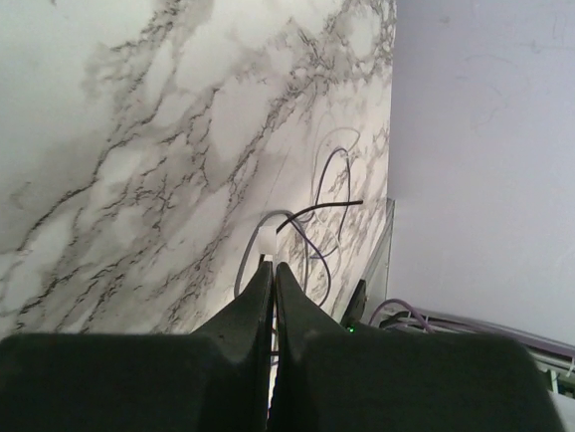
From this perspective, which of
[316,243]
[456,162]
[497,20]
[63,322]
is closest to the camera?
[63,322]

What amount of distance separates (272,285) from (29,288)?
8.4 cm

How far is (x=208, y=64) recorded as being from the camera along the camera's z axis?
0.639 feet

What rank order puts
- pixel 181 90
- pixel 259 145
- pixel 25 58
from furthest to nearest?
pixel 259 145
pixel 181 90
pixel 25 58

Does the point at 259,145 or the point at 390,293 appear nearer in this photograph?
the point at 259,145

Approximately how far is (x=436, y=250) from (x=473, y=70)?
1.141ft

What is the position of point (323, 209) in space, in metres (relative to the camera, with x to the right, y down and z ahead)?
(0.036, -0.006, 0.388)

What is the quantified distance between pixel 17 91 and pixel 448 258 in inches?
30.78

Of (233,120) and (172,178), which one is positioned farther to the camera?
(233,120)

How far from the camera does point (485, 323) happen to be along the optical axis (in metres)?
0.82

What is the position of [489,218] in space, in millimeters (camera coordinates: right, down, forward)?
(360, 4, 696)

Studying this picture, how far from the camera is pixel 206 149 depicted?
0.20 meters

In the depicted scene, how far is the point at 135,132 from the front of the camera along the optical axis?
0.526ft

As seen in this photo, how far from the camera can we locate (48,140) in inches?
5.02

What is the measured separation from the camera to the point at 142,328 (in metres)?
0.18

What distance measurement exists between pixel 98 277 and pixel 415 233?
706 mm

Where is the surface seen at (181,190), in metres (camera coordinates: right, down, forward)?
(-0.053, -0.013, 0.193)

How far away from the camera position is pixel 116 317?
16.8 cm

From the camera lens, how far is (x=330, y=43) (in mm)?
332

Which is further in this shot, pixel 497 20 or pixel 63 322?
pixel 497 20

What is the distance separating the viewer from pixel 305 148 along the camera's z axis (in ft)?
1.06

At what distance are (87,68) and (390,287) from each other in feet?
2.72

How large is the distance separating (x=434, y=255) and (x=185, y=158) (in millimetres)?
697
